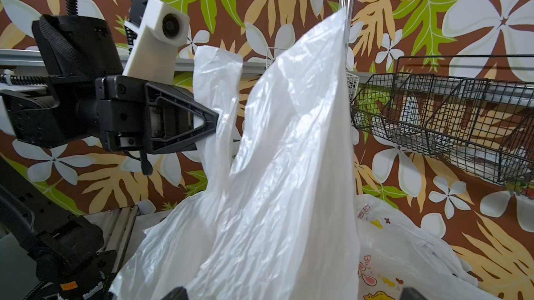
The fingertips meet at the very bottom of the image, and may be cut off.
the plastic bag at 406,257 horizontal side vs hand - Right
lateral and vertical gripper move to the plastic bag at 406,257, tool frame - 20.7 cm to the right and 21.6 cm down
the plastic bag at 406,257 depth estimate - 39.9 cm
